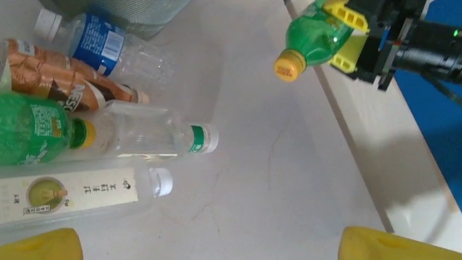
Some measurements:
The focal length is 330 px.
**Suppose a calibration error shifted a marker from the white cap at (47,23) to the yellow cap at (290,64). In which direction is the shift, right or left?**
right

**If a tool sits on the left side of the yellow cap at (290,64) in the camera's view and pushes it sideways, will the yellow cap at (290,64) move away from the gripper?**
yes

**Nudging the orange-brown labelled bottle at (31,69) so it sits nearer the image's vertical centre line means moving it which way, right or left?**
right

**Someone sharing the camera's viewpoint is told to glance toward the white cap at (47,23). With 12 o'clock straight ahead, should they glance nearer 3 o'clock or 9 o'clock?**
9 o'clock

**If this photo were printed on thin paper, held up to a light and viewed from the back, on which side would the orange-brown labelled bottle at (31,69) be: left or right?**
right

